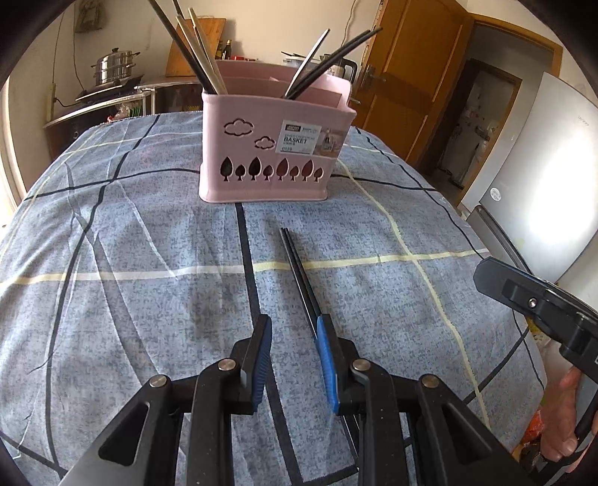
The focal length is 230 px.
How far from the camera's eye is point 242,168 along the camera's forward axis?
20.7 centimetres

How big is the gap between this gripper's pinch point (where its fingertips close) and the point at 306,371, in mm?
34

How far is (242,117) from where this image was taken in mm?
163

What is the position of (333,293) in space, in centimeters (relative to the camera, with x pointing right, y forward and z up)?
(2.9, 17.6, -2.5)

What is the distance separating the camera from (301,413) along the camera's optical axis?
0.11m

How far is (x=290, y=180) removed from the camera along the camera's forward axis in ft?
0.76

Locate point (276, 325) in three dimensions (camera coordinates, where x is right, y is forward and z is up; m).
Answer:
(-0.013, 0.148, -0.042)

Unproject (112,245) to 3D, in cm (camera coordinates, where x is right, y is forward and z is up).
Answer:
(-15.9, 15.1, 1.4)

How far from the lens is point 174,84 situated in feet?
2.44

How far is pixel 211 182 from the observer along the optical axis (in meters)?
0.21

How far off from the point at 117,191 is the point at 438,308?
1.186 ft

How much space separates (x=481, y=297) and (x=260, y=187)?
0.30 m

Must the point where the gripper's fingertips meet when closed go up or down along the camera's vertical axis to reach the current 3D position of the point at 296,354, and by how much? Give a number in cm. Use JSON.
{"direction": "down", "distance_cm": 2.4}

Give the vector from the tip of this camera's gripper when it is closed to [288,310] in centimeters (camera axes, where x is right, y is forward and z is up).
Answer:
(-0.5, 2.7, 0.1)

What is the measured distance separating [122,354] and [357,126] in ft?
5.22

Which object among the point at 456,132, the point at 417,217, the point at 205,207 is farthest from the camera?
the point at 456,132

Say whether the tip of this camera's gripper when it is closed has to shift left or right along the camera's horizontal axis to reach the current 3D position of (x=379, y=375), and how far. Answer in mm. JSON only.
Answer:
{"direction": "right", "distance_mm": 29}

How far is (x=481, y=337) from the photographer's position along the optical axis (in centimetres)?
17.4

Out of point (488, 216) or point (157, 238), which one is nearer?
point (157, 238)

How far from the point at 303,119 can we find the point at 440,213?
10.82 inches

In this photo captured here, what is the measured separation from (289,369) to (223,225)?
133 millimetres

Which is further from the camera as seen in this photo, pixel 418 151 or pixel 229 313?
pixel 418 151

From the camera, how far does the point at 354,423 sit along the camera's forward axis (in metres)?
0.11

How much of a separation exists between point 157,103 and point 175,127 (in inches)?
36.30

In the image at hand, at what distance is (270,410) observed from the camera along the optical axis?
0.11 meters

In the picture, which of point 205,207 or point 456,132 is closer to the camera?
point 205,207

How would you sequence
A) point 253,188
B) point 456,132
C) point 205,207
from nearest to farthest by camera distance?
point 205,207 → point 253,188 → point 456,132
